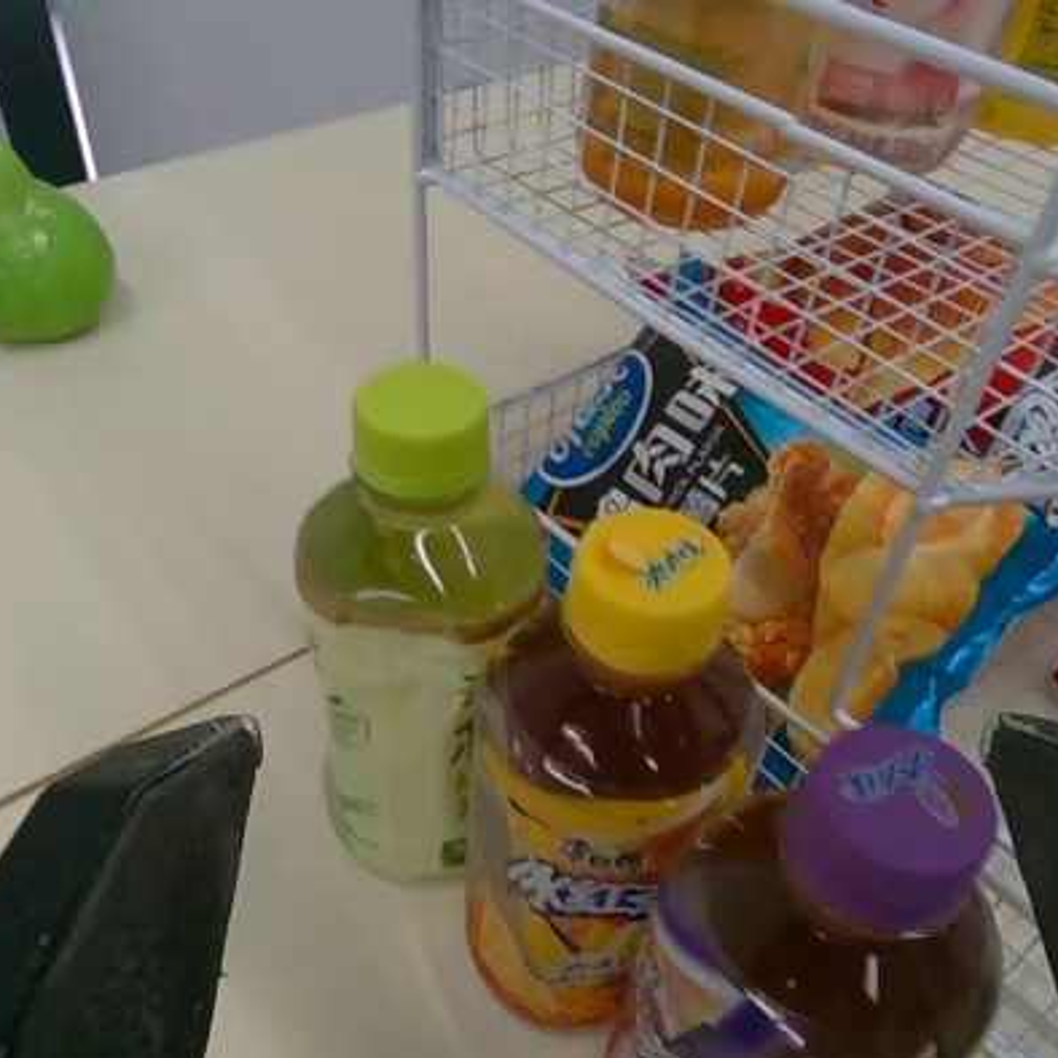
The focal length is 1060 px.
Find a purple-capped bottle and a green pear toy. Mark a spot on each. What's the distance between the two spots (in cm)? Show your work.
Purple-capped bottle: at (812, 997), depth: about 17.4 cm
Green pear toy: at (25, 240), depth: about 46.8 cm
Difference in the image plane: about 36.4 cm
Depth difference = 46.8 - 17.4 = 29.4 cm
Total distance = sqrt(difference in the image plane^2 + depth difference^2) = sqrt(36.4^2 + 29.4^2) = 46.8 cm
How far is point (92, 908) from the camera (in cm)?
6.5
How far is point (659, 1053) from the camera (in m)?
0.208
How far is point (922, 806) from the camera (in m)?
0.160
